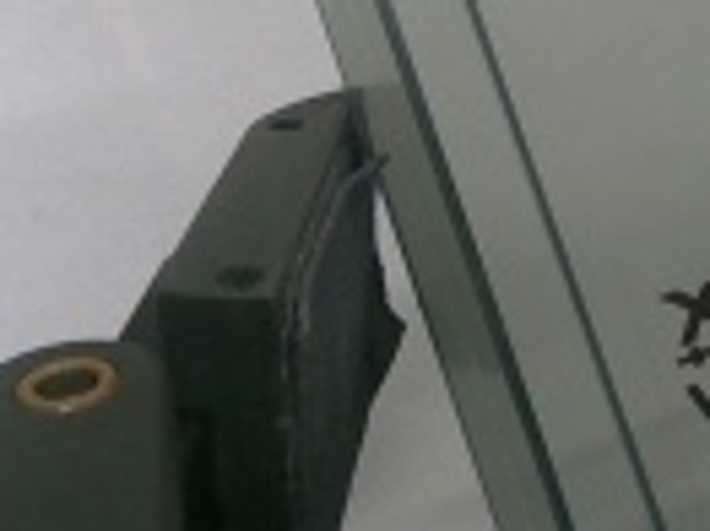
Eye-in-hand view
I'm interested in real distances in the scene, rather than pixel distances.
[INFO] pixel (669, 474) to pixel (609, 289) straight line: 2 centimeters
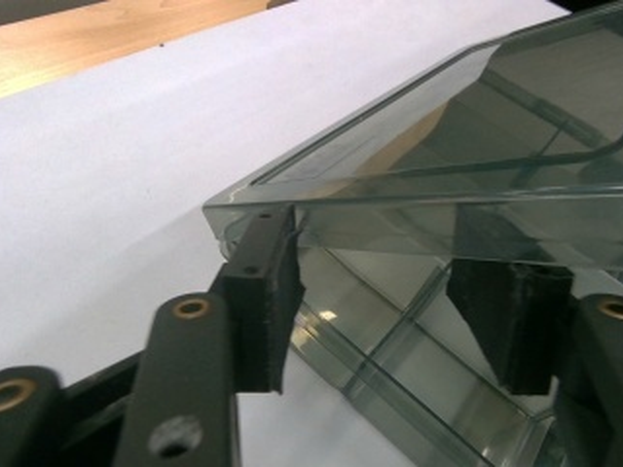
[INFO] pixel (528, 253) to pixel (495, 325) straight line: 2 centimeters
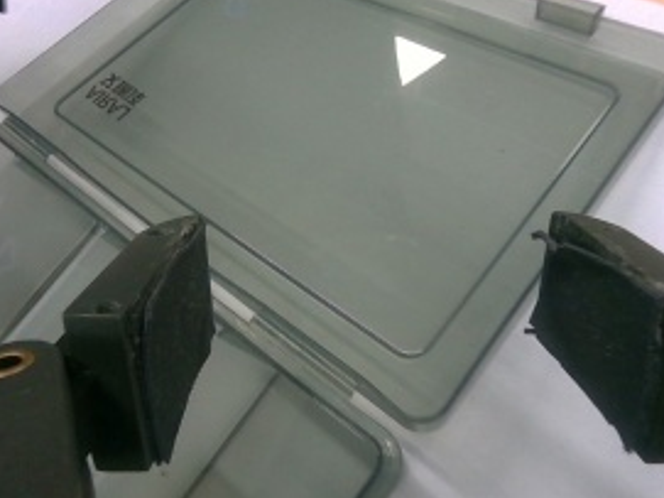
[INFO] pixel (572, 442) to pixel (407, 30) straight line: 15 centimeters
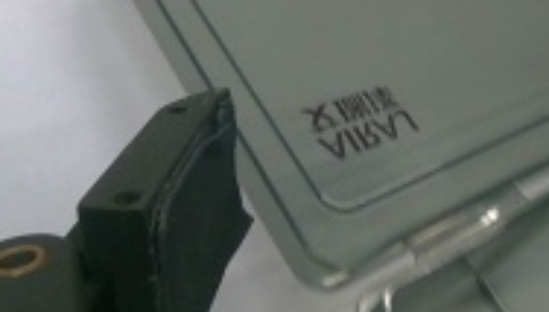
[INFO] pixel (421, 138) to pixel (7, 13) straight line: 12 centimeters
